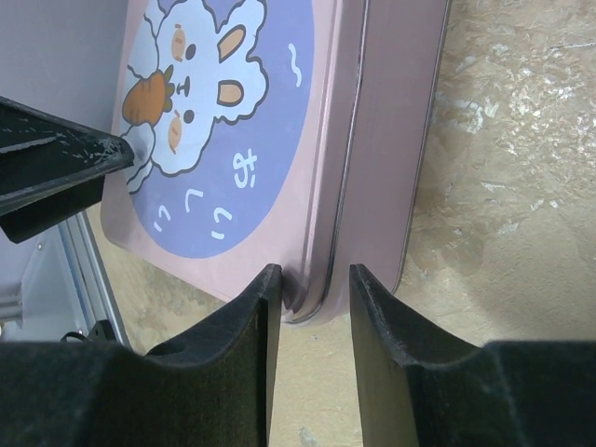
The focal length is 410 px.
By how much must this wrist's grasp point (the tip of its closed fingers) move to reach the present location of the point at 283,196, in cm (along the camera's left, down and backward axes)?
(1.2, -2.8, -0.2)

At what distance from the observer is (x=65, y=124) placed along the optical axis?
8.43 inches

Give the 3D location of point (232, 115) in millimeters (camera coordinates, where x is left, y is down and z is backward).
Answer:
(28, -46, -175)

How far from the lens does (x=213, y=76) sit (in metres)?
0.185

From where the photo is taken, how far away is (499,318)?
163mm

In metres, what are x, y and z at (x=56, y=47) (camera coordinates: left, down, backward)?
(0.220, -0.161, -0.381)

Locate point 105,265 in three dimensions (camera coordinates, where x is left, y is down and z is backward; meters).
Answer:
(0.205, 0.045, -0.441)

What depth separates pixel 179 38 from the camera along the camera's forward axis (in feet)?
0.686

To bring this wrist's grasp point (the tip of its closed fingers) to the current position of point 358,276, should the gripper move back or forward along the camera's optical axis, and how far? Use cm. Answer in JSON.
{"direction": "back", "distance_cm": 2.4}

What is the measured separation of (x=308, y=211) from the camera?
142 millimetres

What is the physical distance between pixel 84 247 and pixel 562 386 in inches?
20.29

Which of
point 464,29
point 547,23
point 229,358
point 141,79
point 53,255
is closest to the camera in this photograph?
point 229,358

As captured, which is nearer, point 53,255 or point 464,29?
point 464,29

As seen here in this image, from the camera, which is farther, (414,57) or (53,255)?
(53,255)

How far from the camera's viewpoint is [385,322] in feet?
0.287

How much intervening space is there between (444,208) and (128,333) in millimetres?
347

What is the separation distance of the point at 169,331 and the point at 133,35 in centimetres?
23.0

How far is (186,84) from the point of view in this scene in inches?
7.97

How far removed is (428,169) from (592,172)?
0.064 meters

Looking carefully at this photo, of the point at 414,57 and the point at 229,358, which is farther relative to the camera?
the point at 414,57

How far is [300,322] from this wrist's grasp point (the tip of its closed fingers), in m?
0.021

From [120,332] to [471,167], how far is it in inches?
14.84

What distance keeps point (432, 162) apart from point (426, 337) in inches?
4.73

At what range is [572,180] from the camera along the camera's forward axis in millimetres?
143

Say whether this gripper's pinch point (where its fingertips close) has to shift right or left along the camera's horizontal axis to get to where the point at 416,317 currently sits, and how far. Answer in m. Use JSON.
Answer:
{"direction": "right", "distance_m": 0.021}

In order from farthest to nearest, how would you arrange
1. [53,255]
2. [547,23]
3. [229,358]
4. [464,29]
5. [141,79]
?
[53,255], [141,79], [464,29], [547,23], [229,358]

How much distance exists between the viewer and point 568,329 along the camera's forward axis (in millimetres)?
145
